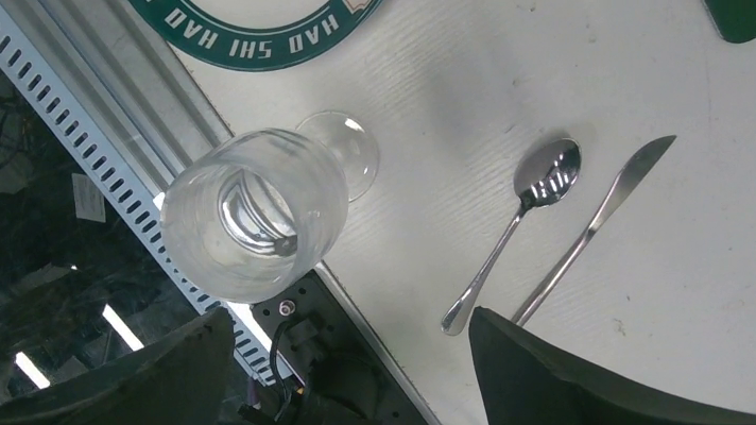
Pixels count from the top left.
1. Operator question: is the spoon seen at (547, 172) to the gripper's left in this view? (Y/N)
N
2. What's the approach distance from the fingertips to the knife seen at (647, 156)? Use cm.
15.7 centimetres
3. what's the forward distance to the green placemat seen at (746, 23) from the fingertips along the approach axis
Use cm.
18.9 centimetres
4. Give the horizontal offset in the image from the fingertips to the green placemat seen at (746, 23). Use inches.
9.2 inches to the right
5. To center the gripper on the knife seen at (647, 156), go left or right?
right
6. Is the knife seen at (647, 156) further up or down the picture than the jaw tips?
up
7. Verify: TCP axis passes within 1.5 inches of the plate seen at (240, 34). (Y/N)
N
